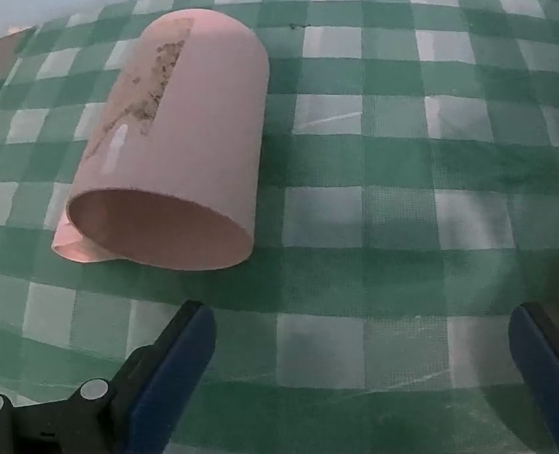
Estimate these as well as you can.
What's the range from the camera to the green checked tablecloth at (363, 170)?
About 18.9 centimetres from the camera.
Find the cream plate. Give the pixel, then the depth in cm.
There isn't a cream plate in this view.
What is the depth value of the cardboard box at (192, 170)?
No cardboard box in view, so I can't say.
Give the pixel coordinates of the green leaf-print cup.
I don't see the green leaf-print cup anywhere in the frame.
